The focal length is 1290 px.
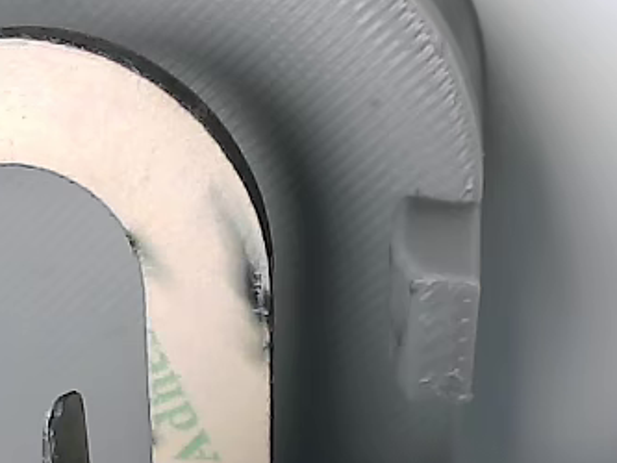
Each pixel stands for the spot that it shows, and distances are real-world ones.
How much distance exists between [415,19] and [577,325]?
83mm

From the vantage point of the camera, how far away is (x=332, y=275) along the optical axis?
0.437 feet

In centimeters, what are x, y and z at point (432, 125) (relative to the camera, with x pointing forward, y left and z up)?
(12.6, -1.2, 1.1)

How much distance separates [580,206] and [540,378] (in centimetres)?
2.9

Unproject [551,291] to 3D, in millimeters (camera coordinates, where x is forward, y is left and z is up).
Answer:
(190, -36, -9)

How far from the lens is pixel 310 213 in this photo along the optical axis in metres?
0.13

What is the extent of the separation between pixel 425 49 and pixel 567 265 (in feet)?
0.24

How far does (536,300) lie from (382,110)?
7.3cm

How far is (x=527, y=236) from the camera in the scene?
18.7 centimetres

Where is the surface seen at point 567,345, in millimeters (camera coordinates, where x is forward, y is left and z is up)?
(192, -40, -17)

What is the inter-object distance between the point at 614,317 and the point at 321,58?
0.08m

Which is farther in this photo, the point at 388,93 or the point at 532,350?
the point at 532,350

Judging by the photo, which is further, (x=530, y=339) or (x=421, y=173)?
(x=530, y=339)

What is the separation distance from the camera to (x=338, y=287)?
5.26 inches

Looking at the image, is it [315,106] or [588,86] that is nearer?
[315,106]

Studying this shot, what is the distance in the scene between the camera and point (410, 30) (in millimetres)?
123

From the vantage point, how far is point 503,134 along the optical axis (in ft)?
0.60

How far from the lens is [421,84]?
125mm

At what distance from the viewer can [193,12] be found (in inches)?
4.93

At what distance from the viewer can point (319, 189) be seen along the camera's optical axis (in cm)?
13.0

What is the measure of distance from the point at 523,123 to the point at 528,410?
4.6 centimetres
